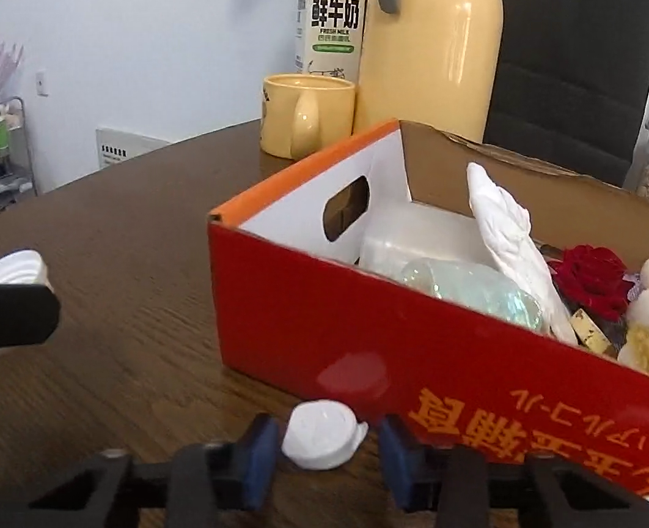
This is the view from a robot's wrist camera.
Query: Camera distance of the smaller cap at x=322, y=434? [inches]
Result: 6.1 in
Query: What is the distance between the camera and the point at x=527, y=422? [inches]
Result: 5.3 in
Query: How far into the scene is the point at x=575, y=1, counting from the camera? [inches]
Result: 15.4 in
